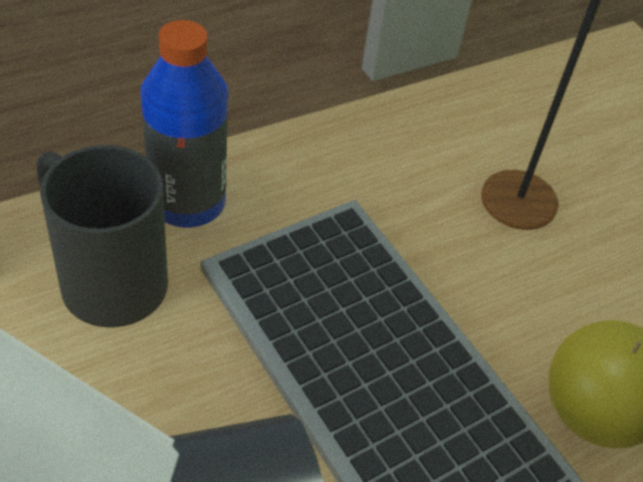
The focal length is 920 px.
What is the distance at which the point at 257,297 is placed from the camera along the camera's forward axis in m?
0.626

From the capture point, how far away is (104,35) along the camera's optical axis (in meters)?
2.091

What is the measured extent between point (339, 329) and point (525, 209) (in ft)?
0.643

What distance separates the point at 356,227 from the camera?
2.224 ft

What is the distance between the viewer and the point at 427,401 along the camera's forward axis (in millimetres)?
587

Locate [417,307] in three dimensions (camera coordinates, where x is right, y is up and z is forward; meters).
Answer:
(0.066, -0.046, 0.633)

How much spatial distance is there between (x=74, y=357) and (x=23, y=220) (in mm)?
127

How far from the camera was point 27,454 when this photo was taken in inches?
8.72

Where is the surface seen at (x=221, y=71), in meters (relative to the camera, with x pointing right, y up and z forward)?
(-0.221, 0.375, 2.050)

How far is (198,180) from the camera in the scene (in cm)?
64.5

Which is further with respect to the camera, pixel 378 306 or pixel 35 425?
pixel 378 306

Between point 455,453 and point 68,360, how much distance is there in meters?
0.254

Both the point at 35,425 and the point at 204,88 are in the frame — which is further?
the point at 204,88

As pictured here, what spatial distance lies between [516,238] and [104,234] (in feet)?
1.048

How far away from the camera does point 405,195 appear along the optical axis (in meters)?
0.723

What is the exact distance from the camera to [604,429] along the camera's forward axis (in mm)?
555

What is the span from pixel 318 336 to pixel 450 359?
8.8 cm

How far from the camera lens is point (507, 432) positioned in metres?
0.578

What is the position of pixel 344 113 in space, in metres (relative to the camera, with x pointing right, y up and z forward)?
(0.019, 0.107, 0.776)

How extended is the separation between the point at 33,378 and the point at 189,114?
1.258 ft
